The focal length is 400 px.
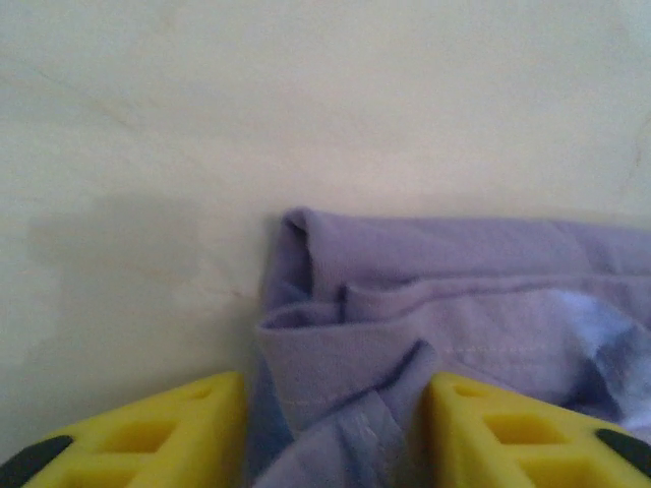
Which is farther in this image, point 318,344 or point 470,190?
point 470,190

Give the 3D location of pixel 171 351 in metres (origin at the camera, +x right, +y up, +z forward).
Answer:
(-0.035, -0.024, 0.090)

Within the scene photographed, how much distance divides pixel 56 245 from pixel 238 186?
0.130ft

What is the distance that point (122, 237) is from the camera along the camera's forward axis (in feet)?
0.280

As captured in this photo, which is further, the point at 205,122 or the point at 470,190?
the point at 470,190

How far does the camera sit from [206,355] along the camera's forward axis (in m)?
0.093

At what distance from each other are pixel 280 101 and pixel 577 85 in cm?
12.1

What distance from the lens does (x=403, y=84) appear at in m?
0.116

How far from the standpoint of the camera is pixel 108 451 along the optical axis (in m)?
0.064

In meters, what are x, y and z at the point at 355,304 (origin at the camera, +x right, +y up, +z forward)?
(0.007, -0.013, 0.089)

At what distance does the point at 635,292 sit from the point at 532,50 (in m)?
0.090

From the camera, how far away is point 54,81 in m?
0.080

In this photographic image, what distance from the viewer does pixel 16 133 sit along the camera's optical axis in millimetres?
77

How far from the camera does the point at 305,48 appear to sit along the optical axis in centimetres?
10.3

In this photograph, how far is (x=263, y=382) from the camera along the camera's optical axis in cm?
9.2

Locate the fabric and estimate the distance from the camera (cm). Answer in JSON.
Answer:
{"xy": [335, 367], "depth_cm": 8.1}

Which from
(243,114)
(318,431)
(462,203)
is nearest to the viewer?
(318,431)

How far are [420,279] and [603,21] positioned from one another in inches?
5.59
